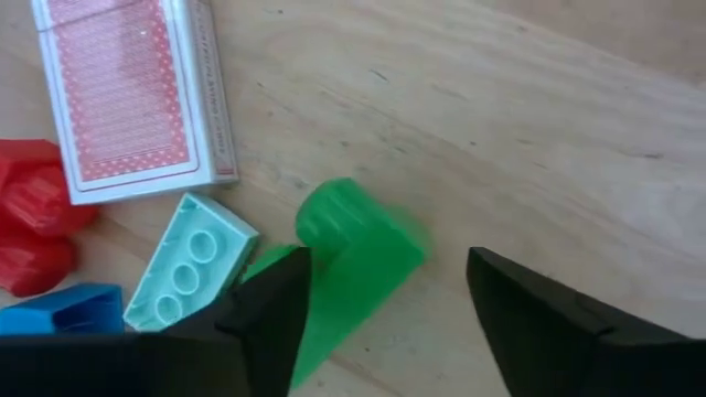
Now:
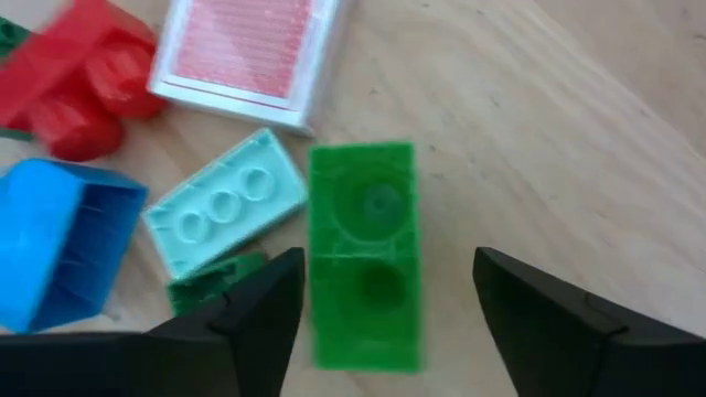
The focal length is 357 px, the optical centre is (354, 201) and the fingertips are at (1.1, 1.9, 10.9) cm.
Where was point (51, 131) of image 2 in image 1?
[5, 278]
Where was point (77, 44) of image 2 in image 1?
out of view
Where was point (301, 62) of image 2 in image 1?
[186, 121]
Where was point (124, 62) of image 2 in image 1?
[38, 187]
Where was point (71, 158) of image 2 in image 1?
[38, 291]
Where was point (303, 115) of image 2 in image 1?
[211, 169]
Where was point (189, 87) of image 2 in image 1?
[104, 187]
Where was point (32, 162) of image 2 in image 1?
[3, 312]
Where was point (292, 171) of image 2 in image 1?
[227, 221]
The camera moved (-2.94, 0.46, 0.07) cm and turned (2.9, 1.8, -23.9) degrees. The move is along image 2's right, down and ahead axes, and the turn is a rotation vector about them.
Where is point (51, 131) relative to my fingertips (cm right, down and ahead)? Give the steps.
Same point in image 1: (5, 278)
Lens distortion: small
Corrected for the turn = (5, 278) rotated by (-2.9, -1.8, 23.9) degrees = (-23, 143)
Parallax in x = -23 - 51 = -74 px
Pixels from centre = -23 - 354 = -377 px
Depth = (focal length * move right - pixels from centre * move ahead) / parallax = (357 * (-2.94) - (-377) * 0.07) / (-74) = (-1049.58 - (-26.39)) / (-74) = -1023.19 / (-74) = 13.8 cm
Right of the camera ~ -11.9 cm
Down from the camera ~ -2.7 cm
From the fingertips = (right, down, depth) - fingertips = (-11.9, -2.7, 13.8) - (1.1, 1.9, 10.9) = (-13.0, -4.6, 2.9) cm
Is that point where the fingertips would close? no
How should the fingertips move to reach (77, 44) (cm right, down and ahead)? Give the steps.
Same point in image 1: out of view, so can't triangulate
Depth by eye ~ 13.3 cm
Right of the camera ~ -10.5 cm
Down from the camera ~ -5.9 cm
From the fingertips = (right, down, depth) - fingertips = (-10.5, -5.9, 13.3) - (1.1, 1.9, 10.9) = (-11.6, -7.8, 2.4) cm
Is that point where the fingertips would close? no
